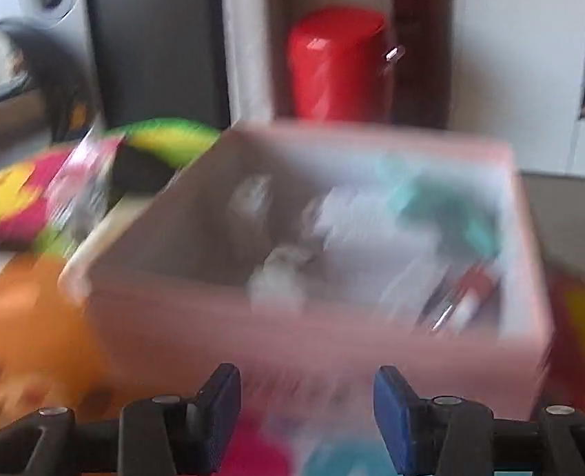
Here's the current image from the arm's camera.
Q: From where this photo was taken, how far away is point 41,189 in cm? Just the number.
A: 44.5
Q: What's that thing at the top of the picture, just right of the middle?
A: A shiny red container
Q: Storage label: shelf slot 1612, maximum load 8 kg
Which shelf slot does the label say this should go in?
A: Slot 1612
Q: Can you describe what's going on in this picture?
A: A slightly blurry view shows an open pink box holding several small items, including something teal and some whitish objects. Two dark gripper fingers reach in from the bottom edge, and the box rests on a brightly coloured, multicoloured surface. Behind it there is a shiny red container and some dark and pale shapes.
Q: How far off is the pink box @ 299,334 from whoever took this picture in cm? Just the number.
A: 19.0
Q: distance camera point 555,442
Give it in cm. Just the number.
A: 7.2
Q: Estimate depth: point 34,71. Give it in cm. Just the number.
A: 114.2
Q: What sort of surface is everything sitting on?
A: A brightly multicoloured surface
